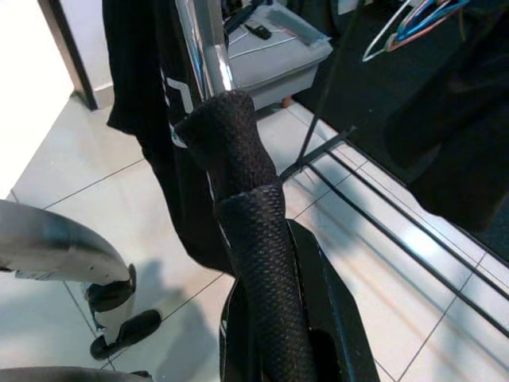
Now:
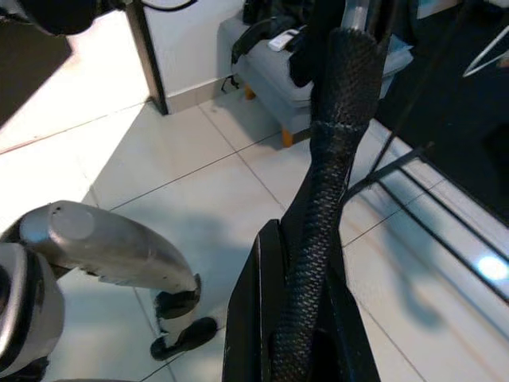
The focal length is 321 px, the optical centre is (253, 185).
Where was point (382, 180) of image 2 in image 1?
[312, 163]
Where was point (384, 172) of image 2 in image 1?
[313, 156]
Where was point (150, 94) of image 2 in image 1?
[75, 88]
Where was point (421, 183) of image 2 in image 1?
[348, 165]
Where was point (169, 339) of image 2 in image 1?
[108, 335]
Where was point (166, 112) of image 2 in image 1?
[95, 107]
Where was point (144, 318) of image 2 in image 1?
[82, 319]
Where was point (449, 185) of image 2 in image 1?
[373, 165]
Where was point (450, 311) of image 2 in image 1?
[376, 277]
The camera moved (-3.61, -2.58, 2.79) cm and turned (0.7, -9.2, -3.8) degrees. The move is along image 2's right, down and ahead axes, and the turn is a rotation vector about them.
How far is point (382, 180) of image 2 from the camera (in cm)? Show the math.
In image 1: (312, 163)
Lens distortion: small
Corrected for the turn = (312, 163) rotated by (-0.7, 9.2, 3.8) degrees = (369, 172)
Disparity in x = 369 - 382 = -13 px
Pixels from centre = 369 - 253 = 116 px
Depth = (focal length × move right - pixels from centre × move ahead) / disparity = (321 × (-3.61) - 116 × 2.79) / (-13) = (-1158.81 - 323.64) / (-13) = -1482.45 / (-13) = 114.0 cm
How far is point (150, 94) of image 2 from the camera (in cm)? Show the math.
In image 1: (75, 88)
Lens distortion: small
Corrected for the turn = (75, 88) rotated by (-0.7, 9.2, 3.8) degrees = (144, 90)
Disparity in x = 144 - 150 = -6 px, too small to triangulate
Depth ≈ 132.5 cm
